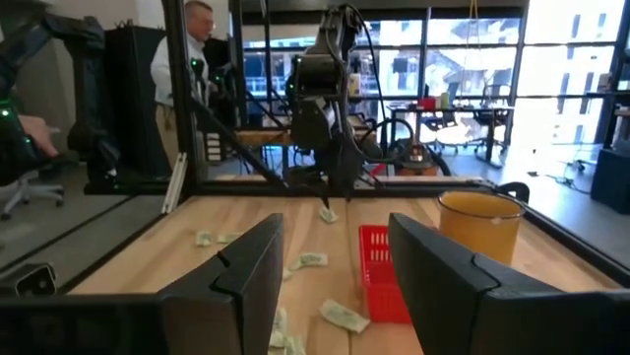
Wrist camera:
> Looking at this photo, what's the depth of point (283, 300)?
Approximately 15.6 inches.
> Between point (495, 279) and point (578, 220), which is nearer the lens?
Point (495, 279).
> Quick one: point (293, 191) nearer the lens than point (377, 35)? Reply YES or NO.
YES.
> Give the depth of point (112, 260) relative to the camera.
Approximately 19.2 inches.
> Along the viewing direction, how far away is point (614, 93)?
Approximately 125.5 inches.
